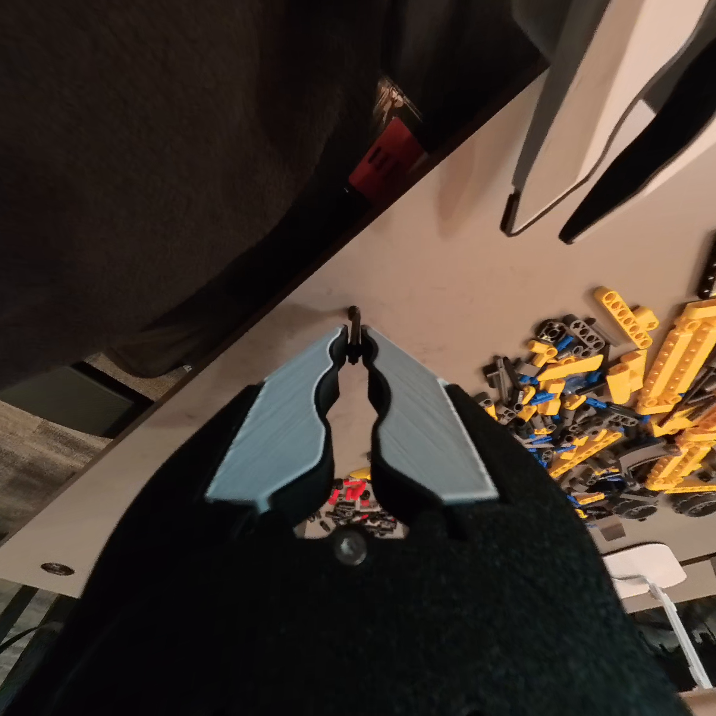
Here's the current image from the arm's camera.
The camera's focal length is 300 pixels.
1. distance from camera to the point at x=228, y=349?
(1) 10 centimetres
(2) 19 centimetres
(2)
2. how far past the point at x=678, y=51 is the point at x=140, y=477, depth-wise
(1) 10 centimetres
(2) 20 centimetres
(2)
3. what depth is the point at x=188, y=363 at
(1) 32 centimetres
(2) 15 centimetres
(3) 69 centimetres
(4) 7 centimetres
(1)
